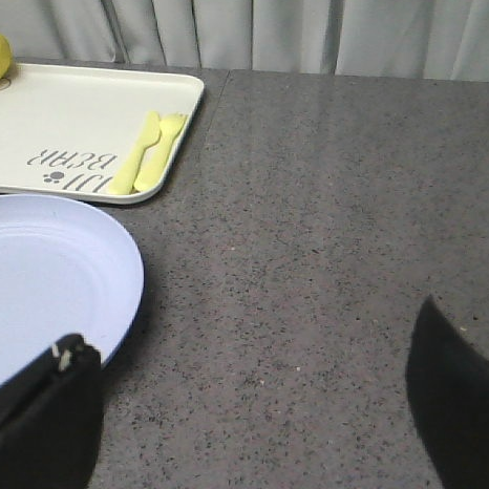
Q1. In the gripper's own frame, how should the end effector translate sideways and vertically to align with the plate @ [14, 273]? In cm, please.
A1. 17.7 cm to the left / 10.3 cm down.

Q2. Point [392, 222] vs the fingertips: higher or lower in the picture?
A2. Higher.

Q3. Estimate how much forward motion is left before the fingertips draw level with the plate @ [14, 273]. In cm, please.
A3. Roughly 26.0 cm.

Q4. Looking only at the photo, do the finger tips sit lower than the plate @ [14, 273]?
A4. Yes.

